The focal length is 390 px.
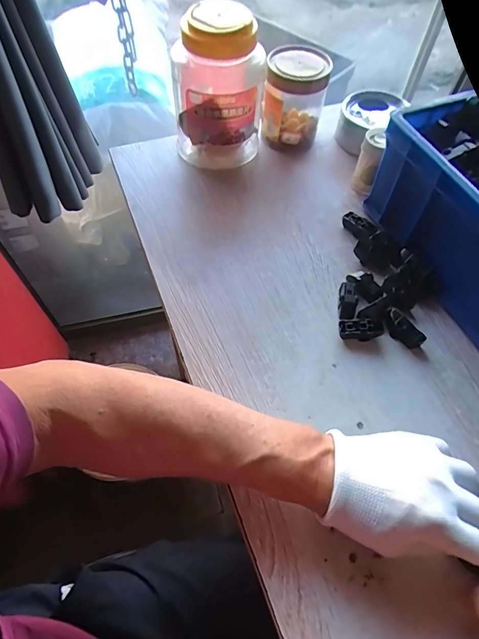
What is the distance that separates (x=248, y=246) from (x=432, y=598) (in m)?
0.396

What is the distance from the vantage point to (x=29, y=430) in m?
0.250

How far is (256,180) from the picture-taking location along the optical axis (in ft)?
1.847

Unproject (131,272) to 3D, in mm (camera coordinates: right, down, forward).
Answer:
(-346, -148, 1240)

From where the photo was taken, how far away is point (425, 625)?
0.936ft

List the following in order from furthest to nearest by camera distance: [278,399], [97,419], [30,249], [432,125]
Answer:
1. [30,249]
2. [432,125]
3. [278,399]
4. [97,419]

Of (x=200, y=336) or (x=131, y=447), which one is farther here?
(x=200, y=336)

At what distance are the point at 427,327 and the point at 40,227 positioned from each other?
100.9cm

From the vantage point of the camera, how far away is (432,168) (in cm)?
39.5

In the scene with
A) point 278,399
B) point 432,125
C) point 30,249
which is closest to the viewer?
point 278,399

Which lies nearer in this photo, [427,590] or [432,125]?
[427,590]

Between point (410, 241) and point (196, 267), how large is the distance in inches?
10.07

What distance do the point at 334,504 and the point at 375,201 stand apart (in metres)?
0.379

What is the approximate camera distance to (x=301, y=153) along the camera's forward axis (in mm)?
592

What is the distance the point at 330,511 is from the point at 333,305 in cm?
22.5

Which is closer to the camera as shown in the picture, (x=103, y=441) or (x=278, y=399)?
(x=103, y=441)

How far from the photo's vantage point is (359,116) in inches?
23.16

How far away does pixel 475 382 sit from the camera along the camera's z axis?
403 millimetres

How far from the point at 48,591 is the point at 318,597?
0.972 ft

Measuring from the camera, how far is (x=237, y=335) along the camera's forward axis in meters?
0.418

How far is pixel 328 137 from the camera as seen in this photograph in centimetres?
60.3

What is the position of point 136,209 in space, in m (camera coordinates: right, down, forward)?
(-0.136, -0.143, 0.510)

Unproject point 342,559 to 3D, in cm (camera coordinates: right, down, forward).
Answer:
(8.4, 19.5, 30.7)
